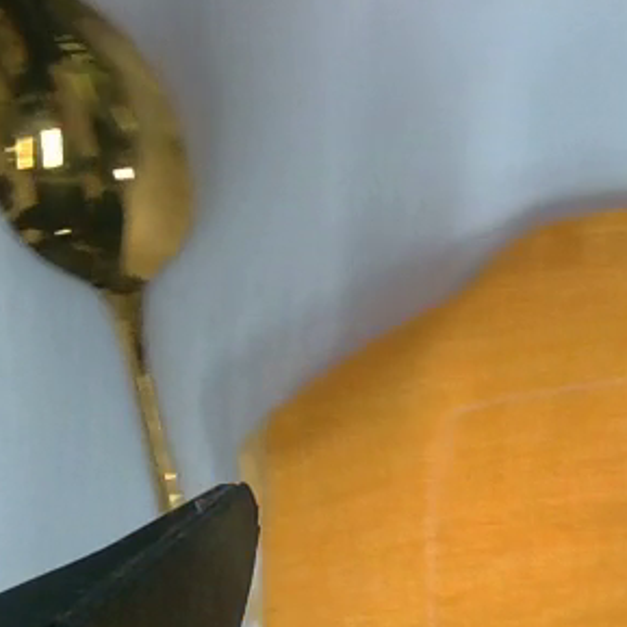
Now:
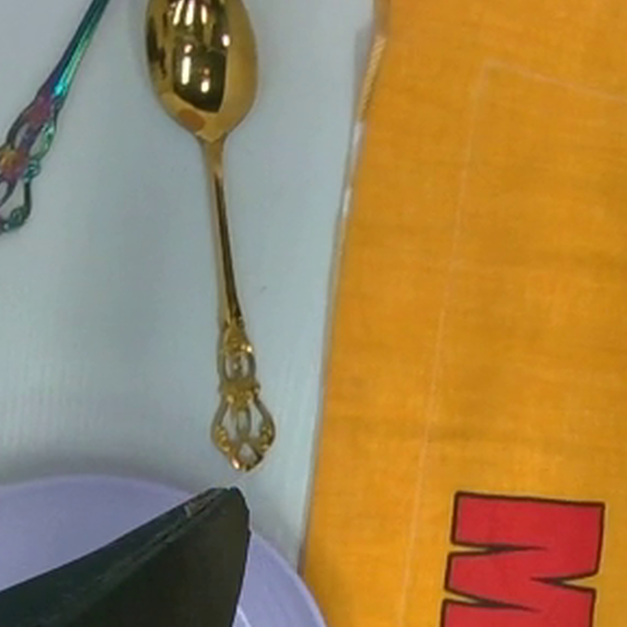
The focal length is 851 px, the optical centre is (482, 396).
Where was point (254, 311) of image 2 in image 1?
hidden
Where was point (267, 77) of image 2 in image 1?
[210, 170]
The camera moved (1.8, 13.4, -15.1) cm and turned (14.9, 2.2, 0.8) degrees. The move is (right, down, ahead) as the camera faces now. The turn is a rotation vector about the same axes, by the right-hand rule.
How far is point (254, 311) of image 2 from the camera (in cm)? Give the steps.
Match in image 1: hidden, so can't triangulate
Estimated depth ≈ 36.0 cm
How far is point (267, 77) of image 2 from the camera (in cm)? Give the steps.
Match in image 1: (210, 170)
Lens distortion: small
Without the rotation = (210, 170) rotated by (-14.9, -2.2, -0.8) degrees = (182, 399)
Shift in y = 399 − 77 = 322 px
Pixels from centre = 399 − 396 = 3 px
Depth = (focal length × move down − pixels from centre × move ahead) / shift = (851 × 13.4 − 3 × (-15.1)) / 322 = (11403.4 − (-45.3)) / 322 = 11448.7 / 322 = 35.6 cm
